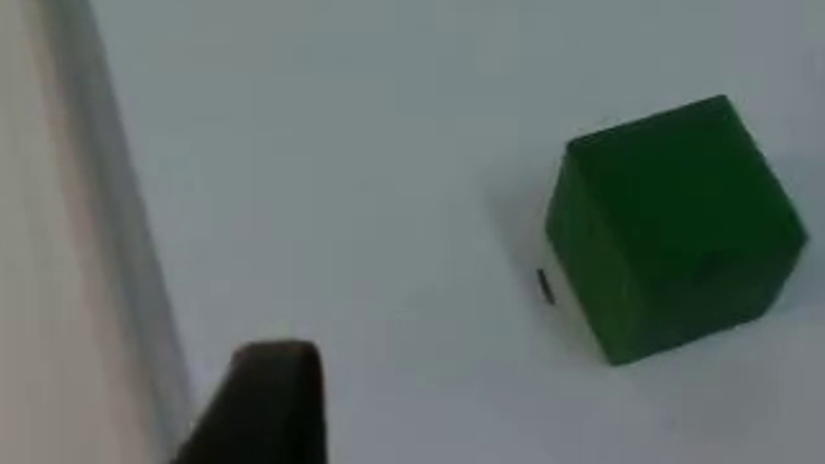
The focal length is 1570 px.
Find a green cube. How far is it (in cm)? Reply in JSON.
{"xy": [675, 232], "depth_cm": 40.6}
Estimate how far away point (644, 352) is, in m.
0.43
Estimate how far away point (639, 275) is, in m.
0.40
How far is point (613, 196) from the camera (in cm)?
41.2
